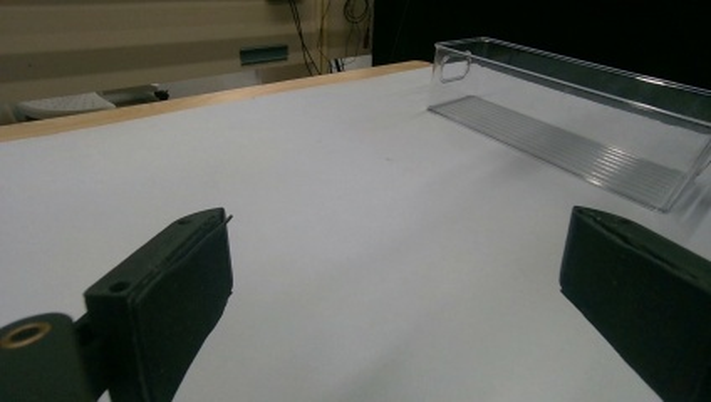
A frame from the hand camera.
the spot at pixel <76, 293> distance from viewpoint (cm) = 18.4
the spot at pixel <215, 168> z distance from camera (cm) = 29.3
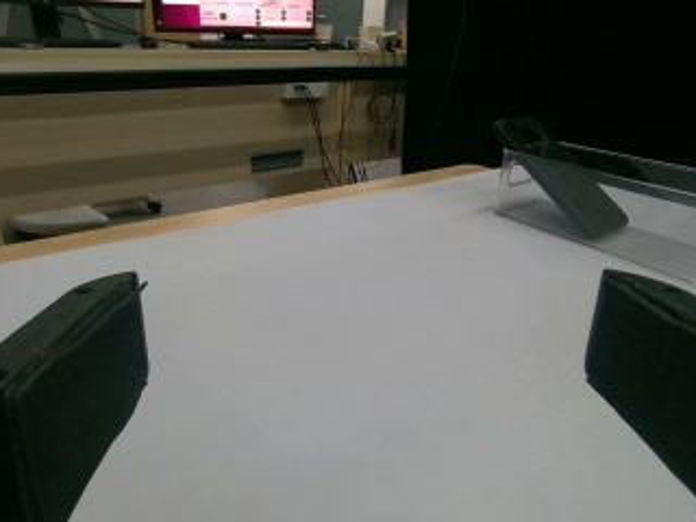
the spot at pixel <423, 92> distance from viewpoint (cm) = 159.3
the spot at pixel <657, 205> z distance from camera (cm) = 42.4
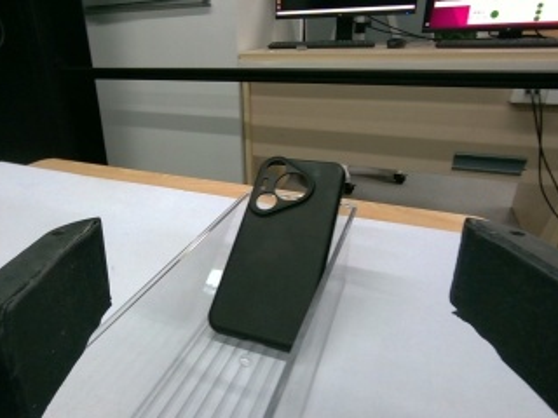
the spot at pixel <391, 101> distance from viewpoint (cm) = 138.1
the spot at pixel <363, 74> z distance from camera (cm) = 106.9
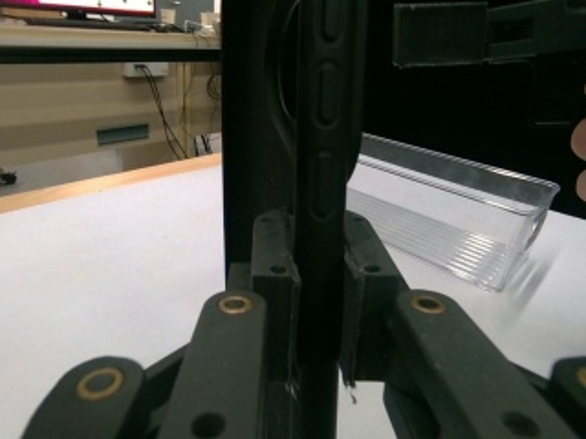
the spot at pixel <570, 339> distance from viewpoint (cm) = 28.9
the spot at pixel <108, 200> z distance from camera (cm) = 41.8
